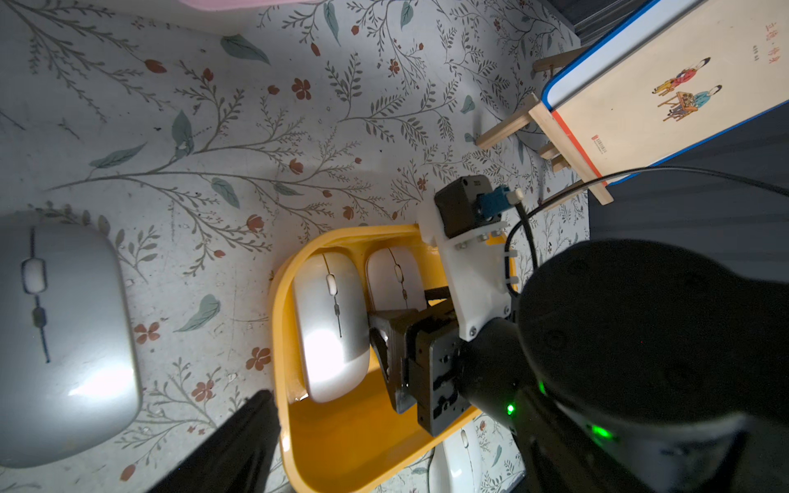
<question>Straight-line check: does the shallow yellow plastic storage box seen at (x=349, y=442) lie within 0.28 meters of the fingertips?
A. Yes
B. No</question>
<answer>A</answer>
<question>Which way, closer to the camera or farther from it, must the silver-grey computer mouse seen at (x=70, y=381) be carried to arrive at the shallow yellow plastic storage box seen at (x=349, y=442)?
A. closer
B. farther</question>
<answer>B</answer>
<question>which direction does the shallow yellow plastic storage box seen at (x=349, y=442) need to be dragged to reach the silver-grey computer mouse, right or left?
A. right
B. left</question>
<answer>B</answer>
